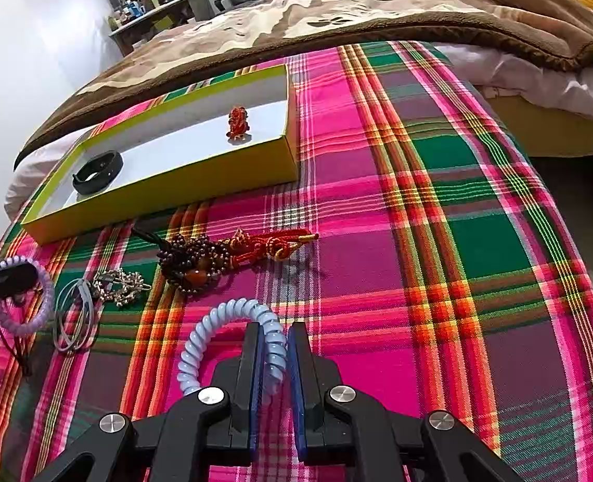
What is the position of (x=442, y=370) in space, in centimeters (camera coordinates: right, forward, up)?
(5.9, 11.0, -5.0)

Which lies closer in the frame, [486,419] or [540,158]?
[486,419]

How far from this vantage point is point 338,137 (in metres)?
0.226

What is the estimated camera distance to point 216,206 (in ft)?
0.685

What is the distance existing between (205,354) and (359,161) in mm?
147

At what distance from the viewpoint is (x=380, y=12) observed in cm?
76.5

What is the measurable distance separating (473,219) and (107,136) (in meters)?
0.382

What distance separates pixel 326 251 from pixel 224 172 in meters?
0.085

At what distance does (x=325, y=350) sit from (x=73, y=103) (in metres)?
0.991

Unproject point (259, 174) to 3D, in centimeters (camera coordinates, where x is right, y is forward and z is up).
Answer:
(-2.3, 20.0, 4.2)

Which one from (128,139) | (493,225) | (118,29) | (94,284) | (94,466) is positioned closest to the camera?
(94,466)

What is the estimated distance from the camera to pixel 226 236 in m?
0.190

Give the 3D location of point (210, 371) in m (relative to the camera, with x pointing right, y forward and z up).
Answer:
(-0.039, 0.134, -0.060)

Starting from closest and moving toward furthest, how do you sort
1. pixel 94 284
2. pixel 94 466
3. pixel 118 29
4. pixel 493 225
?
pixel 94 466, pixel 493 225, pixel 94 284, pixel 118 29

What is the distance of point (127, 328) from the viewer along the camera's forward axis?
16.1cm

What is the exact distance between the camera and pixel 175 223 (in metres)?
0.209

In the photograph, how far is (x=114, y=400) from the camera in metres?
0.132

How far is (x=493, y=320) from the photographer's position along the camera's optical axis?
0.116 m

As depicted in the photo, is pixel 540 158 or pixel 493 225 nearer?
pixel 493 225

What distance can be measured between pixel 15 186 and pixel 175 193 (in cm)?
78.4

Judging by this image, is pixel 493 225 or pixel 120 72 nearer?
pixel 493 225

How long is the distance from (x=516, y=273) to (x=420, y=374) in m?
0.069

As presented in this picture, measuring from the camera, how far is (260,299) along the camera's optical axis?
155 mm
